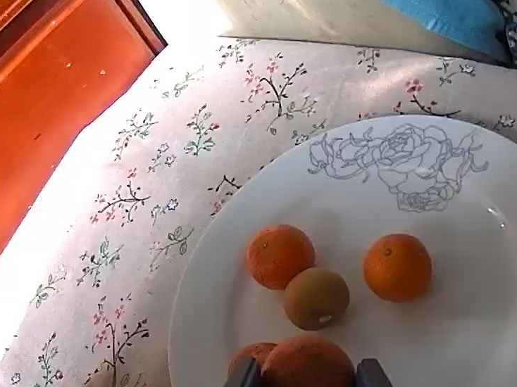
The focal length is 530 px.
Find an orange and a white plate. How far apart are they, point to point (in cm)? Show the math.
Orange: at (396, 264), depth: about 21.4 cm
White plate: at (501, 331), depth: about 20.2 cm
Gap across the image: about 5.1 cm
Depth gap = 21.4 - 20.2 = 1.2 cm
Distance = sqrt(gap across the image^2 + depth gap^2) = sqrt(5.1^2 + 1.2^2) = 5.2 cm
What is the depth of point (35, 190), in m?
0.432
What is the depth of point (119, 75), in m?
0.459
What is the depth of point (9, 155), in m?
0.402
